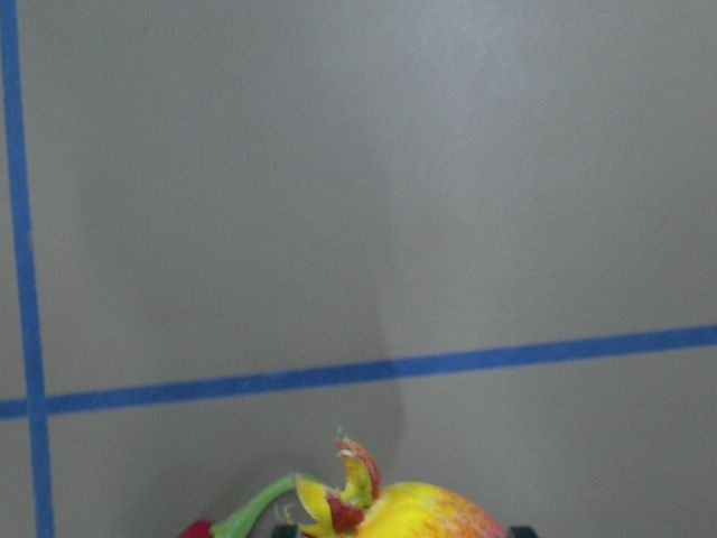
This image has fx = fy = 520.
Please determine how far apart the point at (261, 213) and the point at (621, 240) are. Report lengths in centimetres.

roughly 18.2cm

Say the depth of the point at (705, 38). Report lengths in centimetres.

roughly 26.1cm

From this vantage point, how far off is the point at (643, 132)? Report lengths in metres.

roughly 0.260m

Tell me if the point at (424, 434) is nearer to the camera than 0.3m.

yes

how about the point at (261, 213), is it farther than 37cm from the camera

no

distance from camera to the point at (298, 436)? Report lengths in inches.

roughly 10.2in

